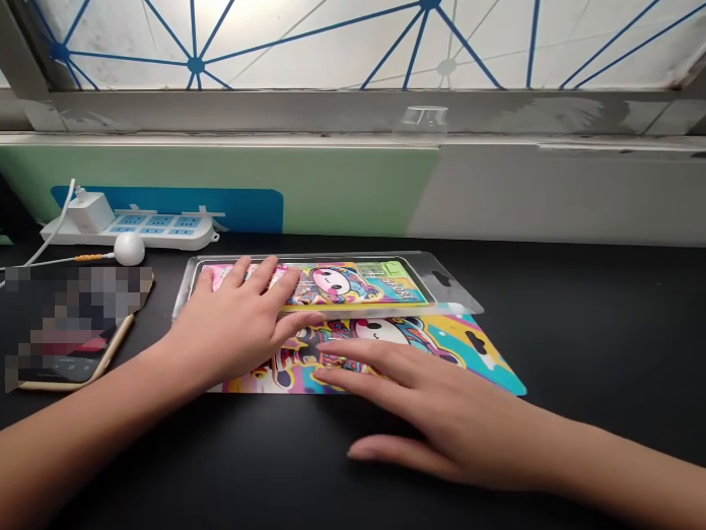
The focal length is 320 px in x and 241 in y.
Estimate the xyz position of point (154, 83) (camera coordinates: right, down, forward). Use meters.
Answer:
(-0.244, -0.307, 0.321)

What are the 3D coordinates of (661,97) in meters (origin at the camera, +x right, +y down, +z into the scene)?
(0.358, -0.273, 0.472)

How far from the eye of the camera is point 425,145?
39.7cm

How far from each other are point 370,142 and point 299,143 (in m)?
0.087

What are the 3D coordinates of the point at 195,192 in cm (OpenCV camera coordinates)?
(-21.9, -13.5, 40.4)

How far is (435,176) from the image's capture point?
433 millimetres

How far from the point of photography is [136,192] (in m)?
0.386

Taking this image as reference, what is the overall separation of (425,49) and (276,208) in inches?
12.03

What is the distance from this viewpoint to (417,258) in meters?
0.410

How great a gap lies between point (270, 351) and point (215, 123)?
38.8cm

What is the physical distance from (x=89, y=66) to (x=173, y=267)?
35.9 cm

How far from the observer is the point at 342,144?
1.256 feet

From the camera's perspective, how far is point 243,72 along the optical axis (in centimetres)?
33.9

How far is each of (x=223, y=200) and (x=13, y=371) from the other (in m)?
0.333

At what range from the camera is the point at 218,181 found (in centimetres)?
39.8

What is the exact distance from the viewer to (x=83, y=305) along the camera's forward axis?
46.7cm

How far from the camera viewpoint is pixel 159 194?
0.394 meters
